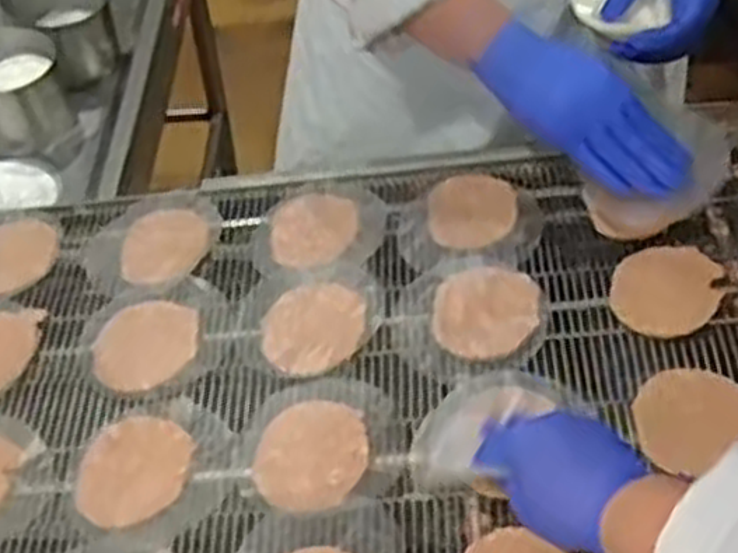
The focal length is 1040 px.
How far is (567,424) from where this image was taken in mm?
642

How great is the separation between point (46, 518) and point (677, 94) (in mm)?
675

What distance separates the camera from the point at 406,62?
1001mm

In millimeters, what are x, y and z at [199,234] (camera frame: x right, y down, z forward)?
(-151, -37, 928)

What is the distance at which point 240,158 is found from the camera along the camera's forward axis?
8.191 feet

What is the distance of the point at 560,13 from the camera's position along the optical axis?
904 millimetres

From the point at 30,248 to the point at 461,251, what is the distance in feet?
1.251

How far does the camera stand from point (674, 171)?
0.815m

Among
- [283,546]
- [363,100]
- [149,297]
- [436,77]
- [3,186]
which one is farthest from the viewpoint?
[3,186]

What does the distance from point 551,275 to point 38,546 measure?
434 mm

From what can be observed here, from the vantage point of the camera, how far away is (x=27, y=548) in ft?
2.410

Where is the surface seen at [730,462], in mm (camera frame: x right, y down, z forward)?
(182, 94, 517)

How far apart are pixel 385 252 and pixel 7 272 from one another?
332 mm

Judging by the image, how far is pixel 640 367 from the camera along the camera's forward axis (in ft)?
2.512

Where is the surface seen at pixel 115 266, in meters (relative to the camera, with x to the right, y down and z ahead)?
(-0.219, -0.009, 0.906)

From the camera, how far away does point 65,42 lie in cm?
149.5

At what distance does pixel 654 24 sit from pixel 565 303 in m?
0.250

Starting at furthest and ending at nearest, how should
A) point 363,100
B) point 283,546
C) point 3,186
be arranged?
point 3,186
point 363,100
point 283,546

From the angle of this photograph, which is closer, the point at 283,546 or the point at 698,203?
the point at 283,546

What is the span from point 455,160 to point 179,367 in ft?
1.052

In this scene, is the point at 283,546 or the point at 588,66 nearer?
the point at 283,546

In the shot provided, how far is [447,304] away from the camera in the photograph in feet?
2.708
